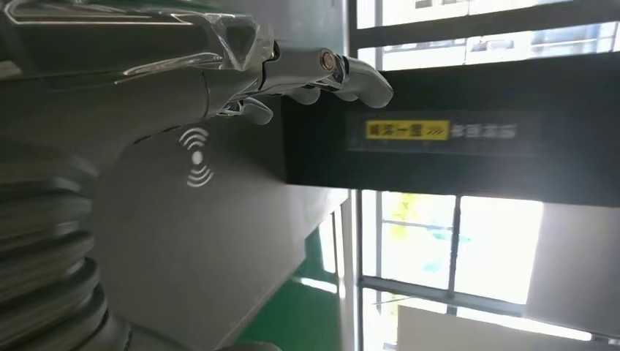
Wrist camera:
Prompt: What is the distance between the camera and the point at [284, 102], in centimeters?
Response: The point at [284, 102] sits about 41cm away.

